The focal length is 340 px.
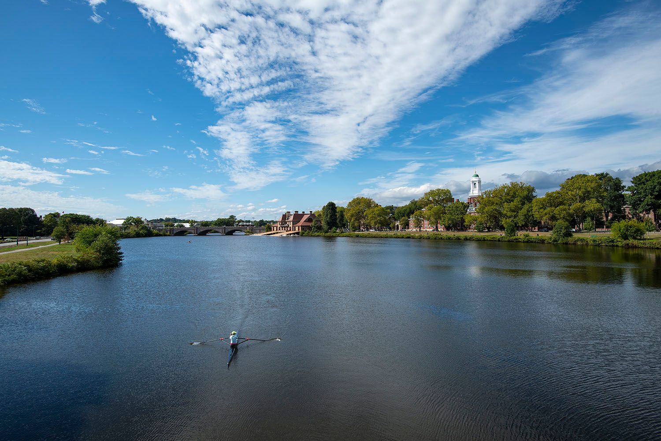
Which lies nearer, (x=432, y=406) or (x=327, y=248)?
(x=432, y=406)

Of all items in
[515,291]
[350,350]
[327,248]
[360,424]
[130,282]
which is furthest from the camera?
[327,248]

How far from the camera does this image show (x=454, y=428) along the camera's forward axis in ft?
29.4

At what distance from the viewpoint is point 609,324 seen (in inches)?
672

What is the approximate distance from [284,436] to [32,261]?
34.2 meters

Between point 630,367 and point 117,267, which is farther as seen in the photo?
point 117,267

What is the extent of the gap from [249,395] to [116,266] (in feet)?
125

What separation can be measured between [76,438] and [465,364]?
12.1 metres

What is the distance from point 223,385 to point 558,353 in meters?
12.9

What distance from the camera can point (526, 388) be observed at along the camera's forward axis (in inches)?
433

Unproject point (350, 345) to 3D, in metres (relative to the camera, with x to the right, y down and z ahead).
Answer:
(0.83, 5.33, 14.46)

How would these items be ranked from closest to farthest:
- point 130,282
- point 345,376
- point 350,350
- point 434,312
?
point 345,376, point 350,350, point 434,312, point 130,282

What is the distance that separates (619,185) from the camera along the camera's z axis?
244 feet

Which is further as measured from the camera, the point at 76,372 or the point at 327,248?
the point at 327,248

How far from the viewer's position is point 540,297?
22.7 metres

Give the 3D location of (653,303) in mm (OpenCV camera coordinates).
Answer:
(19902, 5122, 20969)

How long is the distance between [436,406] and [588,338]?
994 centimetres

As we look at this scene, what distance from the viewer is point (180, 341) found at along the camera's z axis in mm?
15078

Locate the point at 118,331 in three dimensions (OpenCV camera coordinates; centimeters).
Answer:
(-1021, 535, 1641)

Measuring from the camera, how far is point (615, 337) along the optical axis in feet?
50.1

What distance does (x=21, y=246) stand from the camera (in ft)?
177

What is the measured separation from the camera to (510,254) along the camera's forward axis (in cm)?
5091

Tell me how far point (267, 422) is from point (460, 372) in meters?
6.87
